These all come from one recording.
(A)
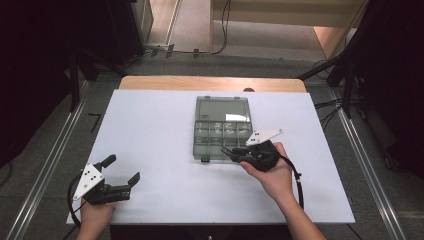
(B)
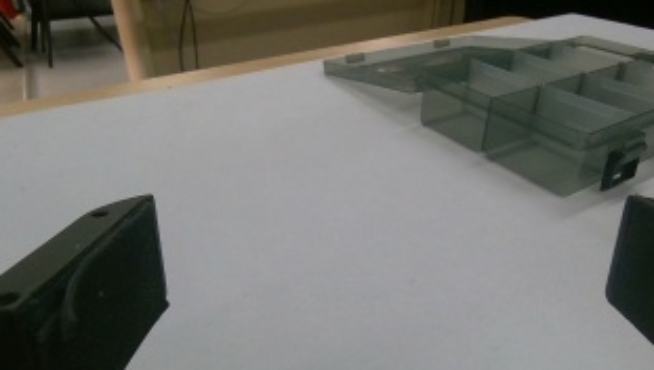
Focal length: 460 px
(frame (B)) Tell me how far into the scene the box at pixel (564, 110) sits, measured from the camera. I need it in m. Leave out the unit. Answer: 0.295
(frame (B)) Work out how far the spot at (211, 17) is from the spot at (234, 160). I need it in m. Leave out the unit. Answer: 1.273
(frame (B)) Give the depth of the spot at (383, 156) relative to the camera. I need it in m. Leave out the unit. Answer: 0.311
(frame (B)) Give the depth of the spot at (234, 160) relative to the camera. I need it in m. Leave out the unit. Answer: 0.311
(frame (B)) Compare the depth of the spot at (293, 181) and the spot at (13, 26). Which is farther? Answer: spot at (13, 26)
